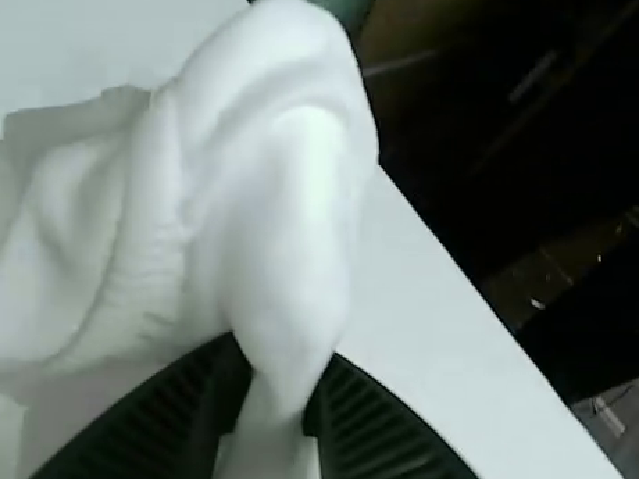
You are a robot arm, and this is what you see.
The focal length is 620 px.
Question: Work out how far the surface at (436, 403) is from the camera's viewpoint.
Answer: 42.8 centimeters.

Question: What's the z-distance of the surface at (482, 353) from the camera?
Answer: 46.7 centimeters.

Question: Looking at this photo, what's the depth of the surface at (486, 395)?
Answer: 44.9 centimeters.

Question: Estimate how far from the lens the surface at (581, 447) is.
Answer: 45.6 centimeters.

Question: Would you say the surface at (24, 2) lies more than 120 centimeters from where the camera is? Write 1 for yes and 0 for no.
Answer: 0

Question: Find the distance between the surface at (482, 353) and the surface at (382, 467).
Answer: 39.0 centimeters.

